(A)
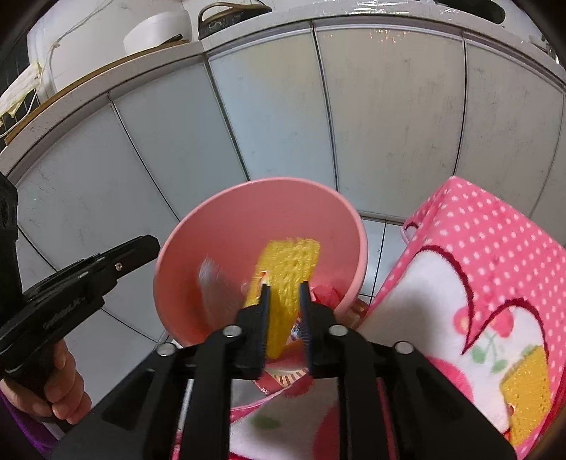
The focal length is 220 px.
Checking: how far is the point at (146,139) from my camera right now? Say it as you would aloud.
Four hundred sixty-one millimetres.

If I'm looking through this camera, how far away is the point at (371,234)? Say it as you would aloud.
Seven hundred seventy-two millimetres.

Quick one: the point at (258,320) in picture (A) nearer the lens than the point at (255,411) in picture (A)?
Yes.

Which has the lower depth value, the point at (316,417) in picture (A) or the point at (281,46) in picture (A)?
The point at (316,417) in picture (A).

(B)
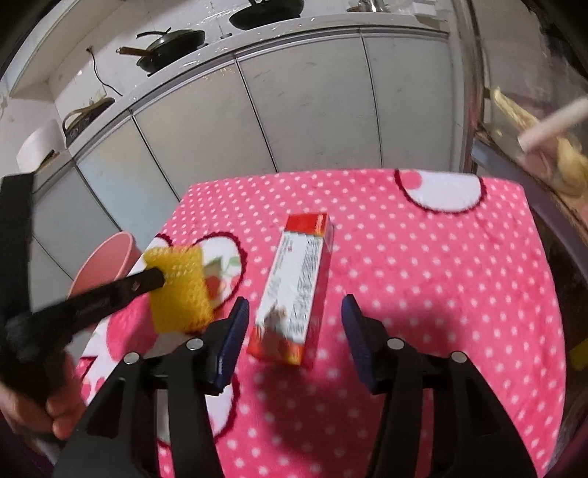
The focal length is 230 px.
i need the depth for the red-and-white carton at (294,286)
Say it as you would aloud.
One hundred sixty-three millimetres.

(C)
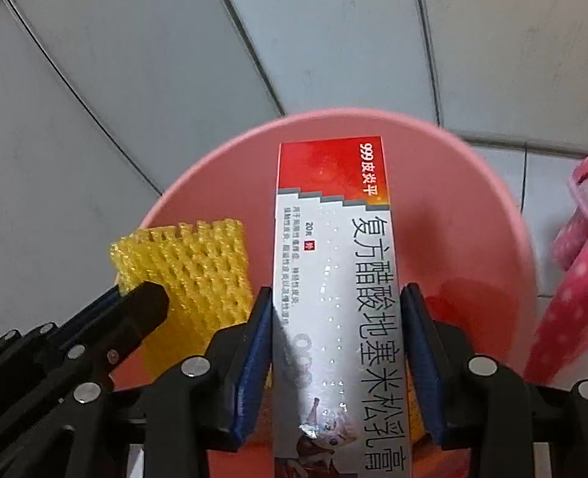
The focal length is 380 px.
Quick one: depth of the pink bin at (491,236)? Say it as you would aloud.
One hundred sixty-six millimetres.

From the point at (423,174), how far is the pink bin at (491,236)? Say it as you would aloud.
Fifty-seven millimetres.

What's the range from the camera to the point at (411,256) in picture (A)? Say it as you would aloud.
Two hundred twenty-three millimetres.

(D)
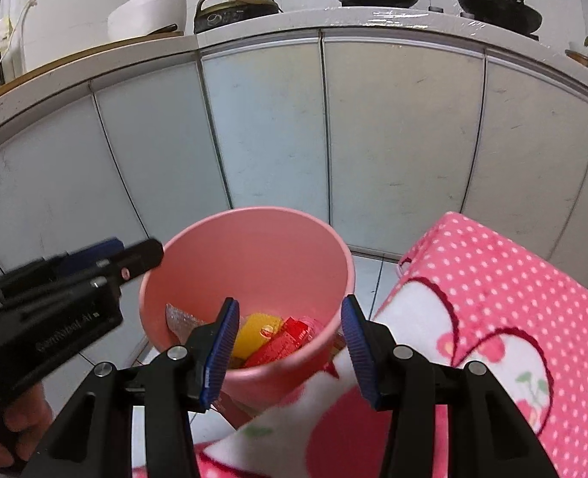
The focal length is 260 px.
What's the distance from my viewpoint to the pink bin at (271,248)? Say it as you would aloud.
Three hundred fifty-six millimetres.

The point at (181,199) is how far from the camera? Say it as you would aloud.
Seven hundred thirty-one millimetres.

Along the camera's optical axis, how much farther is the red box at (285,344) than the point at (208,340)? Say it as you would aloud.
Two hundred forty-eight millimetres.

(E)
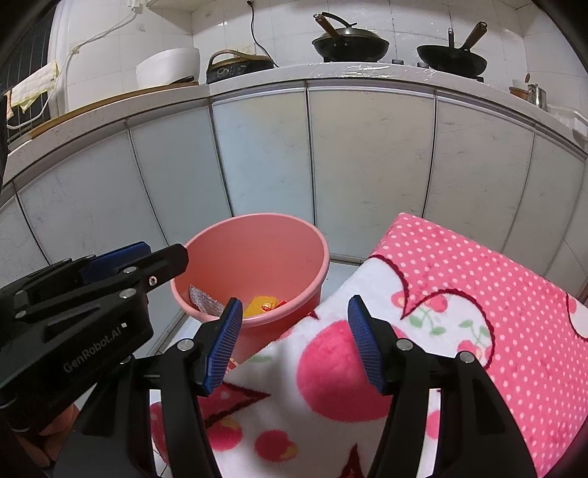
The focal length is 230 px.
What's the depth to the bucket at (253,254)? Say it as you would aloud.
Four hundred fifteen millimetres.

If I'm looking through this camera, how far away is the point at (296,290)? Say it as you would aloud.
Four hundred thirty millimetres.

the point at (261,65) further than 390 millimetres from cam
Yes.

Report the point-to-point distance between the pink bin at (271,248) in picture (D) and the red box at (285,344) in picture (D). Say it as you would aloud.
One hundred thirty-one millimetres.

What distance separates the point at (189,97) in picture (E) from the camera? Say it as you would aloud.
Five hundred eighty-nine millimetres.

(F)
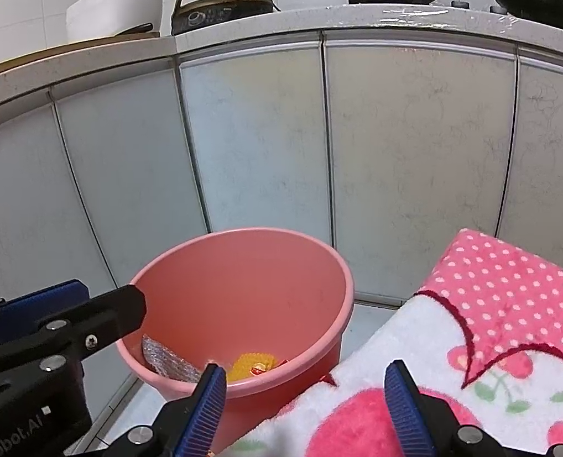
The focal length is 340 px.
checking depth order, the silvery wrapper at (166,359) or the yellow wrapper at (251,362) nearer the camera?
The silvery wrapper.

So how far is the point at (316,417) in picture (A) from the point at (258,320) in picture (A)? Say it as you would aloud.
Eighty-four millimetres.

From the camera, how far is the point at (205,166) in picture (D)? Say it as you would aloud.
Seven hundred ninety-eight millimetres.

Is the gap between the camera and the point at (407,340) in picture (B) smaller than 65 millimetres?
No.

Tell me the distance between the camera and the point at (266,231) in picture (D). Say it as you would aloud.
Three hundred forty-seven millimetres.

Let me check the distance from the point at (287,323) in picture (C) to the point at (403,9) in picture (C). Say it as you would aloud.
Six hundred two millimetres.

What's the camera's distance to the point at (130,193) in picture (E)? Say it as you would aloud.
Four hundred ninety-six millimetres.

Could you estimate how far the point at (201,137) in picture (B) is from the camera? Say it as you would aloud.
Six hundred forty-five millimetres.

